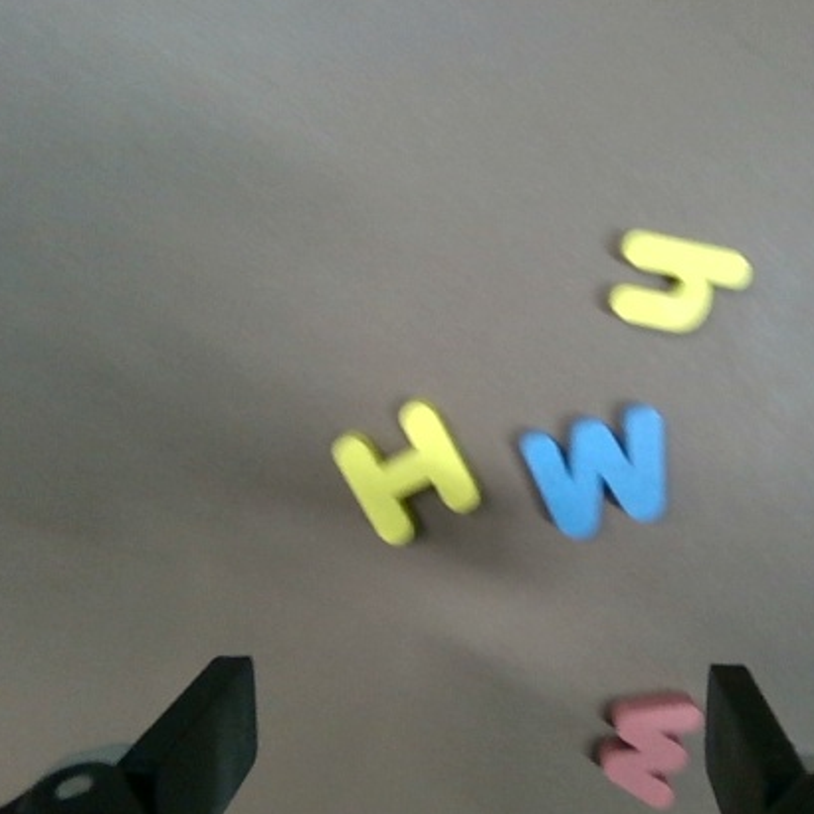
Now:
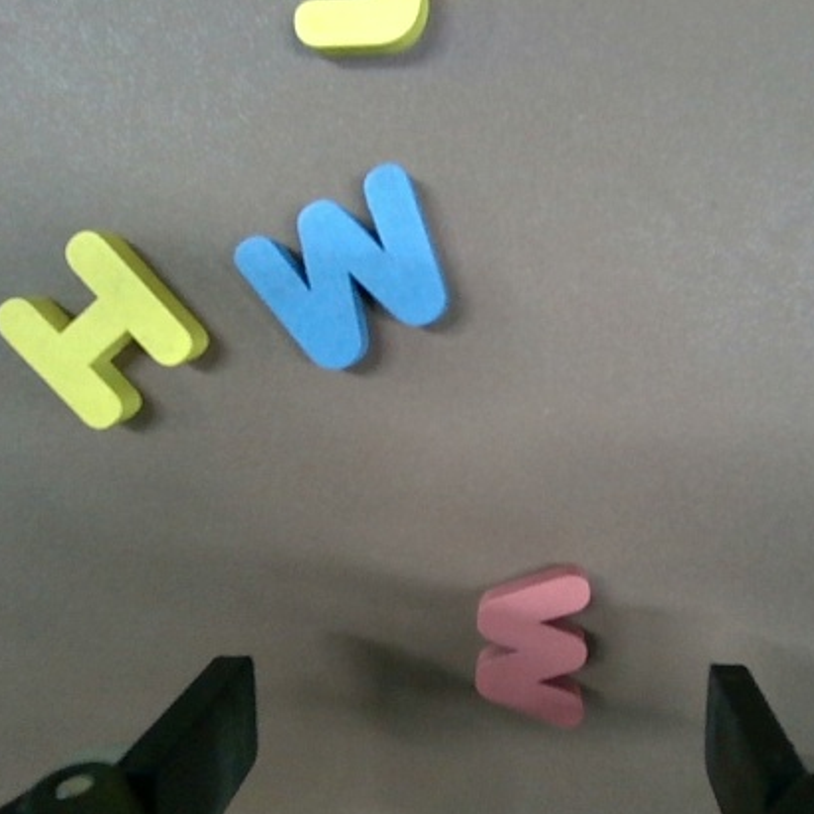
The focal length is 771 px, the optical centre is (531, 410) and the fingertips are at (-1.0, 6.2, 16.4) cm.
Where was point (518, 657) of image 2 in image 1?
[639, 754]
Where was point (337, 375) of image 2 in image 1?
[564, 535]
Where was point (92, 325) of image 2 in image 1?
[404, 469]
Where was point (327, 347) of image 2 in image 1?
[571, 520]
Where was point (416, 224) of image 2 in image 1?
[657, 453]
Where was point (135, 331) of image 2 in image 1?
[434, 479]
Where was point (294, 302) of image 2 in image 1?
[557, 485]
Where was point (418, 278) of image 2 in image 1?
[648, 488]
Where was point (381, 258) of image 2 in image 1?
[626, 469]
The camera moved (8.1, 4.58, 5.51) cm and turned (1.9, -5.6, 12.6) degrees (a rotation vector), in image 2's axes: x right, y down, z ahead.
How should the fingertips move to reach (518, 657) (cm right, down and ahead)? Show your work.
Match in image 1: (639, 754)
Lens distortion: small
Corrected for the turn = (639, 754) rotated by (-1.9, 5.6, -12.6) degrees = (798, 752)
Shift in x = 798 - 518 = 280 px
Pixels from centre = 798 - 531 = 267 px
Depth = (focal length * move right - pixels from centre * move ahead) / shift = (771 * 8.1 - 267 * 5.51) / 280 = (6245.1 - 1471.17) / 280 = 4773.93 / 280 = 17.0 cm
Right of the camera = (x - centre x) * depth / focal length = (518 - 531) * 17.0 / 771 = -0.3 cm
Down from the camera = (y - centre y) * depth / focal length = (657 - 410) * 17.0 / 771 = 5.4 cm
From the fingertips = (right, down, depth) - fingertips = (-0.3, 5.4, 17.0) - (-1.0, 6.2, 16.4) = (0.7, -0.8, 0.6) cm
Between the fingers? maybe
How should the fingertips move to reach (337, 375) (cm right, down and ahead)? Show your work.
Match in image 1: (564, 535)
Lens distortion: small
Corrected for the turn = (564, 535) rotated by (-1.9, 5.6, -12.6) degrees = (670, 544)
Shift in x = 670 - 337 = 333 px
Pixels from centre = 670 - 531 = 139 px
Depth = (focal length * move right - pixels from centre * move ahead) / shift = (771 * 8.1 - 139 * 5.51) / 333 = (6245.1 - 765.89) / 333 = 5479.21 / 333 = 16.5 cm
Right of the camera = (x - centre x) * depth / focal length = (337 - 531) * 16.5 / 771 = -4.2 cm
Down from the camera = (y - centre y) * depth / focal length = (375 - 410) * 16.5 / 771 = -0.7 cm
From the fingertips = (right, down, depth) - fingertips = (-4.2, -0.7, 16.5) - (-1.0, 6.2, 16.4) = (-3.2, -6.9, 0.1) cm
Between the fingers? no
